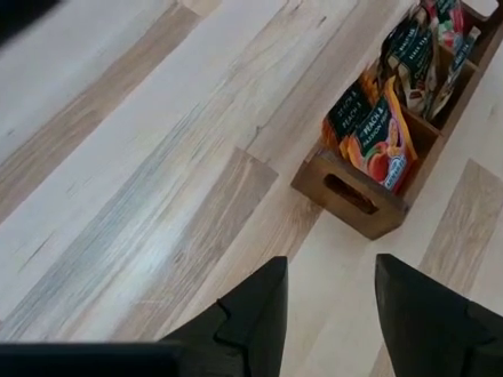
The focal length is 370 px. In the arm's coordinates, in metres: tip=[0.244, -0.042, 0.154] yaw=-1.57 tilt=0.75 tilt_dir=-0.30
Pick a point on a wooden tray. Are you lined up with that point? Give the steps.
Wooden tray: pixel (373, 209)
Spot straight below the gripper: (254, 317)
Error right in the image ≈ 0.075 m
Error up in the image ≈ 0.071 m
Image right, in the arm's axes = (cos(yaw), sin(yaw)) = (cos(-1.57), sin(-1.57)) = (0.001, -1.000)
Image up, in the arm's axes = (-sin(yaw), cos(yaw)) = (1.000, 0.001)
Move = error right * image right + error up * image up = 0.075 * (0.001, -1.000) + 0.071 * (1.000, 0.001) = (0.071, -0.075) m
Goal = tip + move = (0.244, -0.042) + (0.071, -0.075) = (0.315, -0.117) m
Distance to move = sqrt(0.071^2 + (-0.075)^2) = 0.103 m
Lined up (within 0.02 m)? 0.103 >= 0.02, so no
